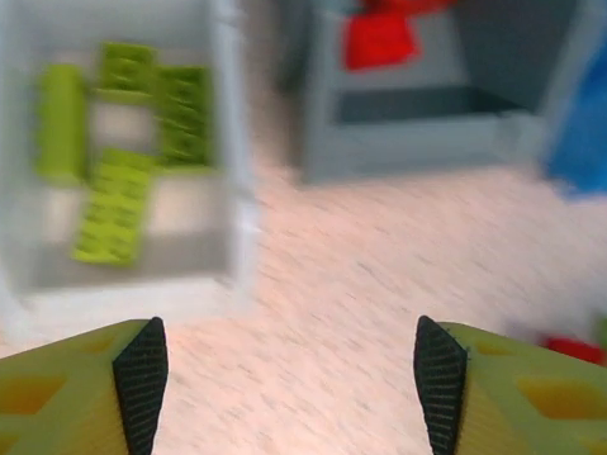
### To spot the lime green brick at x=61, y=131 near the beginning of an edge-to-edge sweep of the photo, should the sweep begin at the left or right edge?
left

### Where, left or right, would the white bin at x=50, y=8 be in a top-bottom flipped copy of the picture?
left

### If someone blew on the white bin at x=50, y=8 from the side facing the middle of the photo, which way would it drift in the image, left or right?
left

